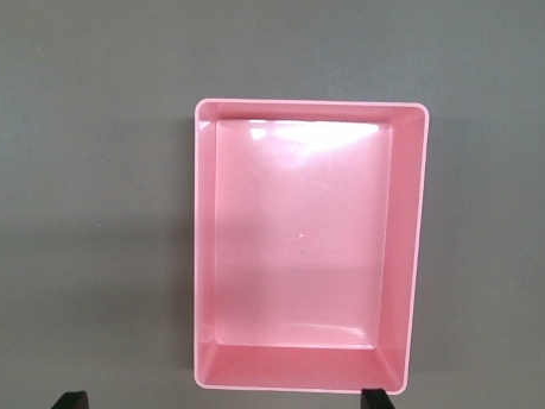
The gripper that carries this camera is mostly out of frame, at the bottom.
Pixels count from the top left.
- How far across, left or right, is the pink bin at column 300, row 364 from the jaws?
- Right: 3 in
- Along the viewing direction, how far away is the pink bin at column 300, row 364?
- About 23 in
